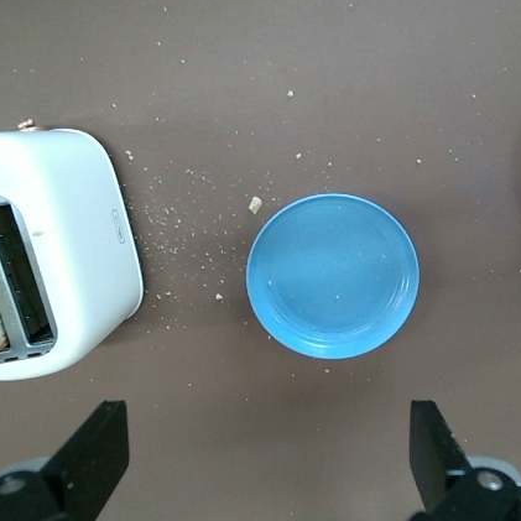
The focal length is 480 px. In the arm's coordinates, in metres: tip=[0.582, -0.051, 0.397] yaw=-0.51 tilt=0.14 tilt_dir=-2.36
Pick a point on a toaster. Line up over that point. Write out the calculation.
Toaster: pixel (37, 193)
Where the gripper would land: (305, 207)
Error right in the image: about -0.221 m
Error up in the image: about 0.041 m
Image right, in the arm's axes = (cos(yaw), sin(yaw)) = (cos(-0.51), sin(-0.51)) = (0.873, -0.488)
Image up, in the arm's axes = (-sin(yaw), cos(yaw)) = (0.488, 0.873)
Move = error right * image right + error up * image up = -0.221 * (0.873, -0.488) + 0.041 * (0.488, 0.873) = (-0.173, 0.144) m
New position = tip + move = (0.582, -0.051) + (-0.173, 0.144) = (0.409, 0.093) m
Distance to move = sqrt((-0.173)^2 + 0.144^2) = 0.225 m
Lined up before the move (within 0.02 m)? 0.225 >= 0.02, so no
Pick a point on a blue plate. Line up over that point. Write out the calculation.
Blue plate: pixel (334, 260)
Where the gripper would land: (305, 207)
Error right in the image: about 0.033 m
Error up in the image: about -0.064 m
Image right, in the arm's axes = (cos(yaw), sin(yaw)) = (cos(-0.51), sin(-0.51)) = (0.873, -0.488)
Image up, in the arm's axes = (-sin(yaw), cos(yaw)) = (0.488, 0.873)
Move = error right * image right + error up * image up = 0.033 * (0.873, -0.488) + (-0.064) * (0.488, 0.873) = (-0.002, -0.072) m
New position = tip + move = (0.582, -0.051) + (-0.002, -0.072) = (0.580, -0.123) m
Distance to move = sqrt((-0.002)^2 + (-0.072)^2) = 0.072 m
Lined up before the move (within 0.02 m)? 0.072 >= 0.02, so no
